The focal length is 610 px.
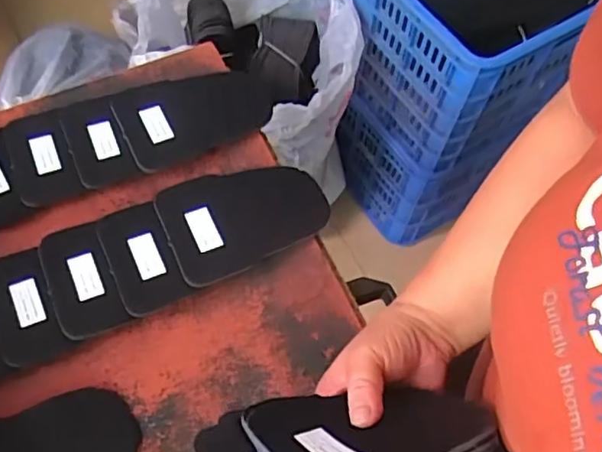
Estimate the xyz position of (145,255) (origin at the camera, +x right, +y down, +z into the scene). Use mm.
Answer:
(-130, 25, 499)

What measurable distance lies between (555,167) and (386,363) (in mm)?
173

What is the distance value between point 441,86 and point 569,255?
0.78 metres

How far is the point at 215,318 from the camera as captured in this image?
1.621 feet

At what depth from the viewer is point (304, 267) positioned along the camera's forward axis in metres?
0.52

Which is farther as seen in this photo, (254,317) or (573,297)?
(254,317)

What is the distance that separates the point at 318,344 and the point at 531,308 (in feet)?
0.72

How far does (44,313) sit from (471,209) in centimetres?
33.7

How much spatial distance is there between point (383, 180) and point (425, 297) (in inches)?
36.18

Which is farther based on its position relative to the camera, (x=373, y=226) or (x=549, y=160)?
(x=373, y=226)

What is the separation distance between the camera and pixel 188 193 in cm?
52.8

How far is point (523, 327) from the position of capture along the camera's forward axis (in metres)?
0.30

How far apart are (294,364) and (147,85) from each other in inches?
11.96

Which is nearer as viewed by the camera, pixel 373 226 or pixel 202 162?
pixel 202 162

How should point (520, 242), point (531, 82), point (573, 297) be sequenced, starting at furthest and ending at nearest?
point (531, 82) > point (520, 242) > point (573, 297)

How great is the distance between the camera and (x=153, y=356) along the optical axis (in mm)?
475

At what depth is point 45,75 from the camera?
1.19 metres

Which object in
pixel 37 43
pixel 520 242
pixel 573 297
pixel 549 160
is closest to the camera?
pixel 573 297

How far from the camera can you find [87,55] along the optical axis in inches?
49.10

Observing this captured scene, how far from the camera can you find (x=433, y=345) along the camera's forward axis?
1.391ft

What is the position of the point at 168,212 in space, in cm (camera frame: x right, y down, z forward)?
(-11.4, -1.1, 51.6)

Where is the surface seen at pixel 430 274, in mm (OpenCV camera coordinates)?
(90, 35, 440)

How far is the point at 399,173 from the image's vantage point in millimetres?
1275
